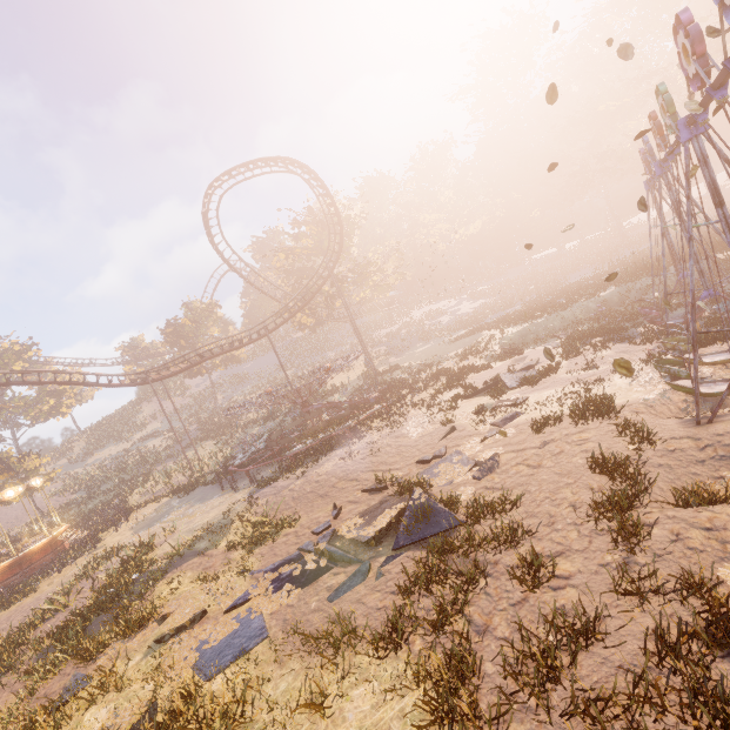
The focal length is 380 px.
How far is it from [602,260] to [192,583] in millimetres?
57192

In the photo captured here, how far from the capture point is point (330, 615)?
25.0 feet

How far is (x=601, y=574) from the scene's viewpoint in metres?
5.84

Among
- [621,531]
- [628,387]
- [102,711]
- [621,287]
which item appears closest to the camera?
[621,531]

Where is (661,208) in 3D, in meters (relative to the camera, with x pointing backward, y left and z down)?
(-12.31, -9.67, -5.09)

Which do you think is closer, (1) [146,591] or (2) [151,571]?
(1) [146,591]

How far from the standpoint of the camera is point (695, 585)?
5.18 m

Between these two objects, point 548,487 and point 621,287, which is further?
point 621,287

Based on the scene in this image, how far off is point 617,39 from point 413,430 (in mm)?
69837

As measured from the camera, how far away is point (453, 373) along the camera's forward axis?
83.8 feet

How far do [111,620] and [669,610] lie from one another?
13820 millimetres

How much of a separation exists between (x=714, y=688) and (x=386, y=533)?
6539mm

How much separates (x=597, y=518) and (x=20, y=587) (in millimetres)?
26005

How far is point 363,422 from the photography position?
68.8 ft

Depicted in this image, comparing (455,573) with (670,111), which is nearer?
(455,573)

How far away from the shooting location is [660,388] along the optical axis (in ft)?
38.1

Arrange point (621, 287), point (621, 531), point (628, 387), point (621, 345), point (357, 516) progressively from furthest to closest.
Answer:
1. point (621, 287)
2. point (621, 345)
3. point (628, 387)
4. point (357, 516)
5. point (621, 531)

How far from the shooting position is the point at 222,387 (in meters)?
65.3

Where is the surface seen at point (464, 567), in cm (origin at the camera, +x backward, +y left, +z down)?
(-671, -179, 364)

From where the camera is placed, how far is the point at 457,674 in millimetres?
5259

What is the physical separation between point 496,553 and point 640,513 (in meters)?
2.64

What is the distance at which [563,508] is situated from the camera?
773 centimetres

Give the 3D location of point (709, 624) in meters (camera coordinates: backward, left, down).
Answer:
(-4.48, -4.14, 3.13)
